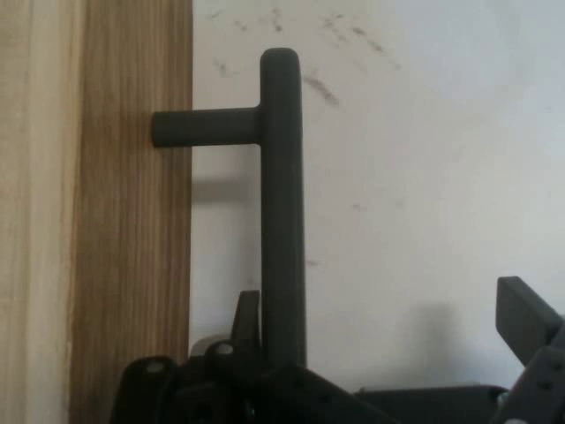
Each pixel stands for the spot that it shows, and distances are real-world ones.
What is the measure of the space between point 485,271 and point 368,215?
0.189 feet

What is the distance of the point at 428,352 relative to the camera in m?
0.239

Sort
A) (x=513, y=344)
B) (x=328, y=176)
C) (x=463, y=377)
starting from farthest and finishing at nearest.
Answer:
(x=328, y=176), (x=463, y=377), (x=513, y=344)

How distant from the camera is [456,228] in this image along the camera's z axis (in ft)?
0.812

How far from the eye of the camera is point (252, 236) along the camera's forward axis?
25.7 centimetres

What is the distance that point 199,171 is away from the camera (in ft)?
0.871

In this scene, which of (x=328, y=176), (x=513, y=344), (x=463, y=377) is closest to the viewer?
(x=513, y=344)

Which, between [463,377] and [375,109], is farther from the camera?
[375,109]

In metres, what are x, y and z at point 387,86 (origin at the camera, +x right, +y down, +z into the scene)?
(0.051, -0.062, 0.264)

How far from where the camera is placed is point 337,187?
0.257 m

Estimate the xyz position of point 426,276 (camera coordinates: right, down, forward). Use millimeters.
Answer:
(66, 30, 245)

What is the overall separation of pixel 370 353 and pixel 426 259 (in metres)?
0.050

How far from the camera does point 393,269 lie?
247mm

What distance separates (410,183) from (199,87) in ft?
0.382

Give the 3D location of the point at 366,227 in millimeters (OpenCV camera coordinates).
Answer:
(40, 8, 252)

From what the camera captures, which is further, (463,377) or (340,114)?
(340,114)

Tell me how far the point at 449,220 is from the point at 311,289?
72mm

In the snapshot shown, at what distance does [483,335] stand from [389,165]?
8.7cm

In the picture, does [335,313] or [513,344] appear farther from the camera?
[335,313]

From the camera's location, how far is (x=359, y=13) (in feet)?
0.895

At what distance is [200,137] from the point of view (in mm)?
178

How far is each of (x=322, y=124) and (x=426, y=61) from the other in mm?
60

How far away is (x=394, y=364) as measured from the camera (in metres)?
0.239
